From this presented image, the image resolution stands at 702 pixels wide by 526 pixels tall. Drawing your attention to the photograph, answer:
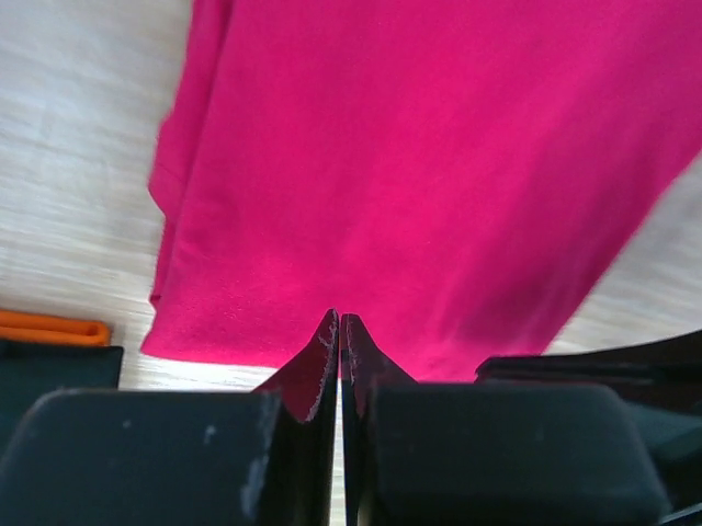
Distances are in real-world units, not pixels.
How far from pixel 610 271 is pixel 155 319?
0.841 feet

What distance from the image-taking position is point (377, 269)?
0.20 metres

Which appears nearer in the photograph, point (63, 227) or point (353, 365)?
point (353, 365)

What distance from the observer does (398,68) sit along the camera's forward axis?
6.42 inches

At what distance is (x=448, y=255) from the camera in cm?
20.7

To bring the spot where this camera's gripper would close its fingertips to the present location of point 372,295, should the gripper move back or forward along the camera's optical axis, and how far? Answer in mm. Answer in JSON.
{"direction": "forward", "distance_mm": 55}

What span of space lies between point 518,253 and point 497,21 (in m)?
0.11

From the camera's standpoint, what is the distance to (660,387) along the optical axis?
0.515 feet

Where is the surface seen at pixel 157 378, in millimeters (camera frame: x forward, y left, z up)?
(229, 104, -61)

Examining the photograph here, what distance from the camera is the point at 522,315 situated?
230mm

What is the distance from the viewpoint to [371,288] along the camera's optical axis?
0.20 m

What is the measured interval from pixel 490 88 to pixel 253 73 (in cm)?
9.4

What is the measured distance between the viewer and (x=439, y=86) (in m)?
0.17

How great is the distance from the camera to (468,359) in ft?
0.76

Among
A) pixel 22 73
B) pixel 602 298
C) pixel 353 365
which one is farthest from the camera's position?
pixel 602 298

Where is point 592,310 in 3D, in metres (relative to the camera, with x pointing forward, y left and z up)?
(0.278, -0.156, -0.029)

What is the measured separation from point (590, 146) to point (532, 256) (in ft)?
0.19

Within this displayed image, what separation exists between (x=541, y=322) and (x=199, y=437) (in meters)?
0.23

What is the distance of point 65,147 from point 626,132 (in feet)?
0.80

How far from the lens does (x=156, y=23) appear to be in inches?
5.74

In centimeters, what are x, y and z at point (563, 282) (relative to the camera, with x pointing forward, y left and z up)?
(23.1, -11.4, -0.9)

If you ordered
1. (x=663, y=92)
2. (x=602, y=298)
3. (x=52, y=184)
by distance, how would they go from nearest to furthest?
(x=52, y=184) → (x=663, y=92) → (x=602, y=298)

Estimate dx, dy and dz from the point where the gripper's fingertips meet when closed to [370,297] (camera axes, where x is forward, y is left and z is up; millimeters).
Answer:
(56, -12, 3)

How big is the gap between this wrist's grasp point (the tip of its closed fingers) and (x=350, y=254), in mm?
51

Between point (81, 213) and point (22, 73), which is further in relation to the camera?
point (81, 213)

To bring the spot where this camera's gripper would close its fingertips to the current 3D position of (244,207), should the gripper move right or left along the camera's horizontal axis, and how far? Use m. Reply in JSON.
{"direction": "left", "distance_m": 0.041}

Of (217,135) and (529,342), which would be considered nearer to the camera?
(217,135)
